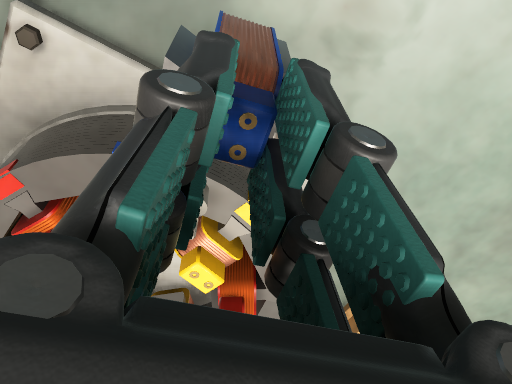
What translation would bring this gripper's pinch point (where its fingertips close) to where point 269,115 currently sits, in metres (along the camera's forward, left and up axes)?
(0.000, -0.008, 0.008)

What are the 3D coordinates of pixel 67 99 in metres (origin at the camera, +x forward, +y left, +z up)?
(0.263, 0.123, 0.060)

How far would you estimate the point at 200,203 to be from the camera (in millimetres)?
109

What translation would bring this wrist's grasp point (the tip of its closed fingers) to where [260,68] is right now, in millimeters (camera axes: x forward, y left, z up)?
(12, -5, 27)

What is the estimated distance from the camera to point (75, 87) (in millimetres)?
258

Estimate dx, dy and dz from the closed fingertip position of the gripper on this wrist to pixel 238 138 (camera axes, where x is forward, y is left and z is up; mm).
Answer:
(5, 2, 2)

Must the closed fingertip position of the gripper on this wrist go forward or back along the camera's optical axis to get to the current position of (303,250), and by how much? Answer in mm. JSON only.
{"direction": "back", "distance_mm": 25}

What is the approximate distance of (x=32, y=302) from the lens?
3.6 cm

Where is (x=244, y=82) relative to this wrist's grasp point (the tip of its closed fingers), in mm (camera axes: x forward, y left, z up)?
(11, 0, 22)

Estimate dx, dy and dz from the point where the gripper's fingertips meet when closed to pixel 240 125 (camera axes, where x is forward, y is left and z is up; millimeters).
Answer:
(2, 1, 5)

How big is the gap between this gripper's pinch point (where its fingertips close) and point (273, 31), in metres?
0.078

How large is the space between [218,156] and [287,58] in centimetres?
5.6

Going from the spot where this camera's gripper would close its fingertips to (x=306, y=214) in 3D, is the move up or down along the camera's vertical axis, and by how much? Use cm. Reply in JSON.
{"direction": "down", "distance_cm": 2.2}

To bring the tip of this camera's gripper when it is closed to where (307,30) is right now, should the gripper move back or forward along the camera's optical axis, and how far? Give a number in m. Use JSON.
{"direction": "forward", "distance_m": 0.127}

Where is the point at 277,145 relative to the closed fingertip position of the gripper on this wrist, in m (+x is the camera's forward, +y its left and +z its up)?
(0.013, -0.011, 0.000)

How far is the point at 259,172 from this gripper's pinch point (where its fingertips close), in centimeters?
1.5

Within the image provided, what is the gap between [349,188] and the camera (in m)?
0.083

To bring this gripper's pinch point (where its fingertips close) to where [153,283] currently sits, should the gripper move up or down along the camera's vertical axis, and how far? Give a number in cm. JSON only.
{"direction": "down", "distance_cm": 3.7}

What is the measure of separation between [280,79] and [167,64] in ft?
0.134

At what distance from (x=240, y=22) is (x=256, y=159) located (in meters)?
0.075
